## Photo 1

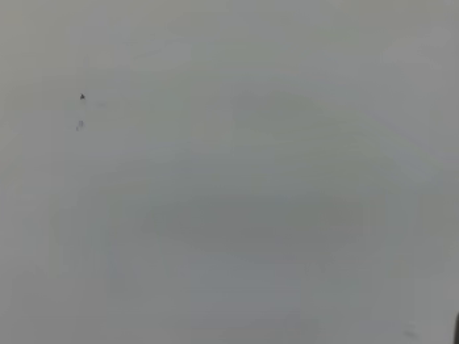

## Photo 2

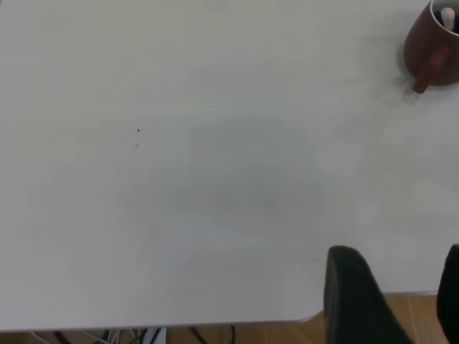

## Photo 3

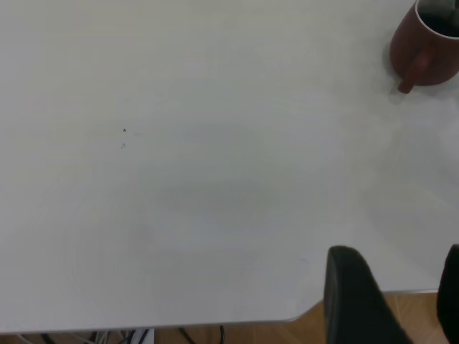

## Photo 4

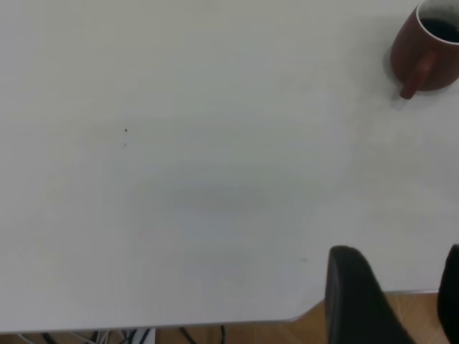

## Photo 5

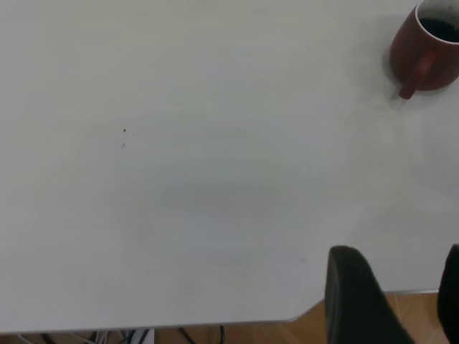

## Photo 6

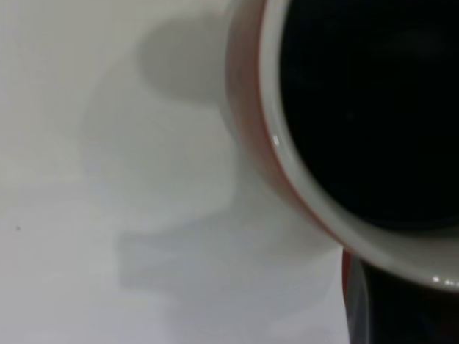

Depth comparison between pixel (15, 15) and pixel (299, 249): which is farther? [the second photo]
pixel (15, 15)
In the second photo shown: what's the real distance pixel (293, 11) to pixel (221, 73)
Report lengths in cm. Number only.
14.7
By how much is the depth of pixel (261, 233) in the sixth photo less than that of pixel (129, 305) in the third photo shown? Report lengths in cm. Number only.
26.6
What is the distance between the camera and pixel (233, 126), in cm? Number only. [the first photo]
53.4
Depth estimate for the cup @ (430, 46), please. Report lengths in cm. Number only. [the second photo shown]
51.6
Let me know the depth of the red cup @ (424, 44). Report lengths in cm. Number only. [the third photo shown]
50.5
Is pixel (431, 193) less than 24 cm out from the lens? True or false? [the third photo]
False.
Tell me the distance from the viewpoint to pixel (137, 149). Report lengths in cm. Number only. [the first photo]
52.9
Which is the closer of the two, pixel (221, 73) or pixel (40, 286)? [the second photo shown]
pixel (40, 286)
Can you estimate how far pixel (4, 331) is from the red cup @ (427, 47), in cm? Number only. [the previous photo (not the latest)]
54.4
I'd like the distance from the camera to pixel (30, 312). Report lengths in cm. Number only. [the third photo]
45.0
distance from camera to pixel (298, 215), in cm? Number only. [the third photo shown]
49.5
